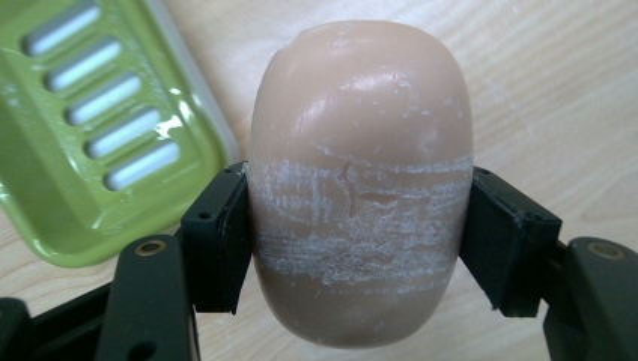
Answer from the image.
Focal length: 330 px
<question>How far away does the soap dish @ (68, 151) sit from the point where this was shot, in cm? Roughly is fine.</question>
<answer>15</answer>
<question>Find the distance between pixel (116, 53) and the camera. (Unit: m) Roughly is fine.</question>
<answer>0.14</answer>
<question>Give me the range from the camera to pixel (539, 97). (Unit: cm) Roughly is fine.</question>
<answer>15</answer>
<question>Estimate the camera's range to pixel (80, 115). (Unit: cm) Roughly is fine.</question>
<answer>15</answer>
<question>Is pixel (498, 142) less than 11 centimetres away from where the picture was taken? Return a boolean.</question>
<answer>False</answer>
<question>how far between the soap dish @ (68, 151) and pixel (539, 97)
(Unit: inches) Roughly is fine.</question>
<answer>9</answer>
